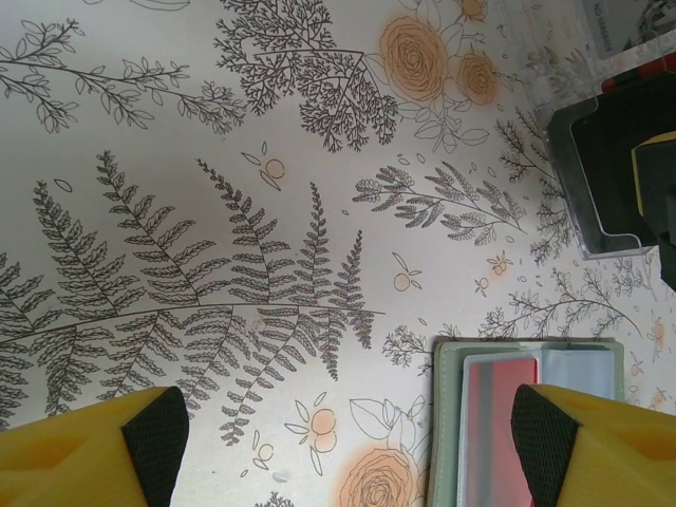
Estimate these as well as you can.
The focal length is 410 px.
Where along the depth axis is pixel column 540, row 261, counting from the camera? 232 mm
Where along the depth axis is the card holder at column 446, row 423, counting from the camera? 185 mm
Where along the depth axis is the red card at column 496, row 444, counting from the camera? 197 mm
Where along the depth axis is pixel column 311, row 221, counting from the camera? 162 mm
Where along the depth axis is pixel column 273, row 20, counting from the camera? 157 mm
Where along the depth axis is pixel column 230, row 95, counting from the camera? 148 mm
